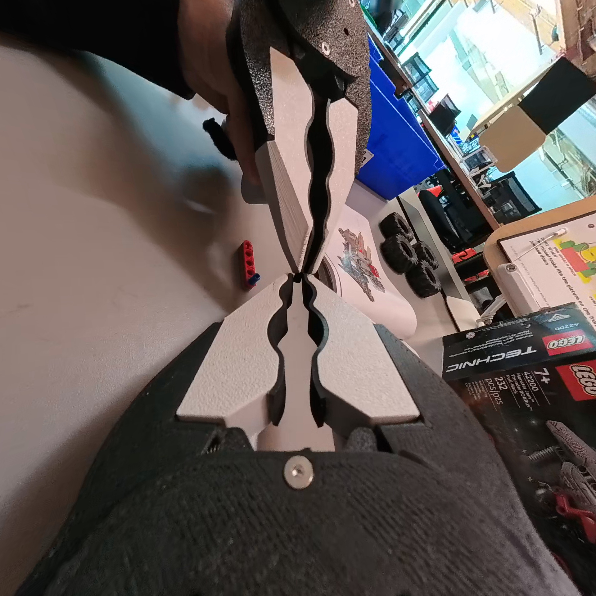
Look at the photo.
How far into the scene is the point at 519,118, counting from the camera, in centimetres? 142.3 cm
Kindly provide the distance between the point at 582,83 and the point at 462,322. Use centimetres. 171.1 cm
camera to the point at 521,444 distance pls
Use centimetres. 23.9 cm
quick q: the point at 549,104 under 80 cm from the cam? no
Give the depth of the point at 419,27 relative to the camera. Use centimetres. 342.3 cm
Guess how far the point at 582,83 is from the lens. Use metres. 1.207 m
